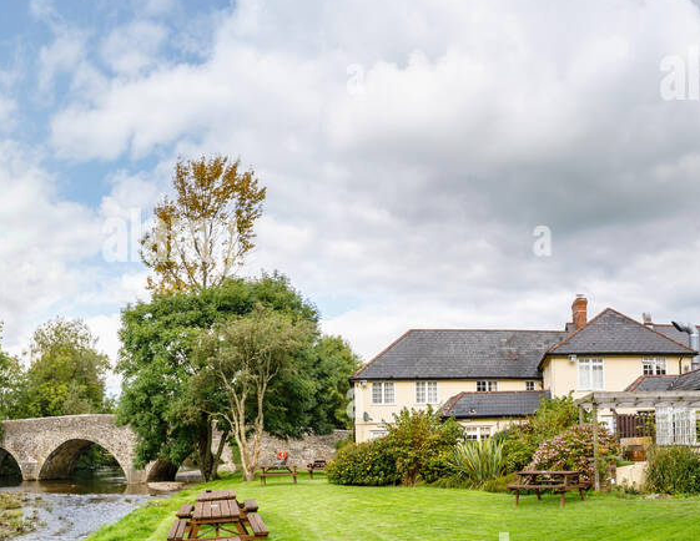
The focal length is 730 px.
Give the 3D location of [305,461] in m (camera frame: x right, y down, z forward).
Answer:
(-2.46, 9.59, 36.76)

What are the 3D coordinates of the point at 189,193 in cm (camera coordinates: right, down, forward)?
(-776, -361, 3426)

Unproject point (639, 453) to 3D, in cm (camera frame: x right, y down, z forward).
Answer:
(676, 457, 2020)

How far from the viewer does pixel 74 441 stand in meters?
43.9

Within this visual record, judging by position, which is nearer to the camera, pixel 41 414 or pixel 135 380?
pixel 135 380

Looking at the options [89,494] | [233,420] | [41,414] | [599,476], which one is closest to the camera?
[599,476]

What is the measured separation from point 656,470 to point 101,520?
1597 centimetres

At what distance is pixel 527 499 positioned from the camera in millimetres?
16854

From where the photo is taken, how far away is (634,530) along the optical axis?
1207 cm

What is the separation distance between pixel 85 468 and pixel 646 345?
3999cm

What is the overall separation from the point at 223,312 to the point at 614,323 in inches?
900

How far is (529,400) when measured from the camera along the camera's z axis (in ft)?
139

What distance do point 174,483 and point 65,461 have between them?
628 inches

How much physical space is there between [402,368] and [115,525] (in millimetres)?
28608

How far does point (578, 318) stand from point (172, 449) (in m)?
27.9

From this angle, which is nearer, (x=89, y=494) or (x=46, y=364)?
(x=89, y=494)

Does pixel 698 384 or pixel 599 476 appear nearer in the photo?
pixel 599 476

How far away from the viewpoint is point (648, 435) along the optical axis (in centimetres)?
2076

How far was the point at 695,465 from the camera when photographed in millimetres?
17575

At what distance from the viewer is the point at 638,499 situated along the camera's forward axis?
648 inches

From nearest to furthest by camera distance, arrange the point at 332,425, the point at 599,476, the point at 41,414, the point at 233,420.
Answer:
1. the point at 599,476
2. the point at 233,420
3. the point at 332,425
4. the point at 41,414

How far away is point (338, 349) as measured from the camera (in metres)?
56.3

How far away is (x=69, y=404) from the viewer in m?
59.2
